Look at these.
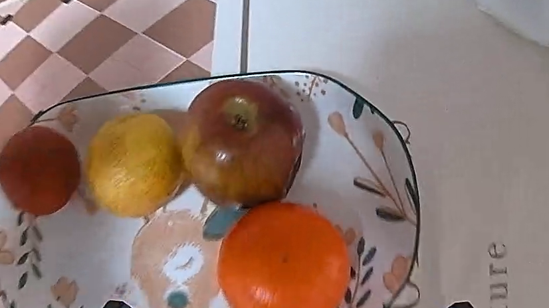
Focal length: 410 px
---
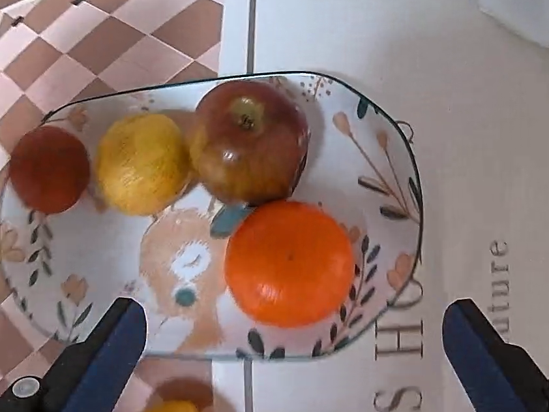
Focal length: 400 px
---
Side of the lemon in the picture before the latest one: left.
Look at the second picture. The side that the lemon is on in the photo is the left.
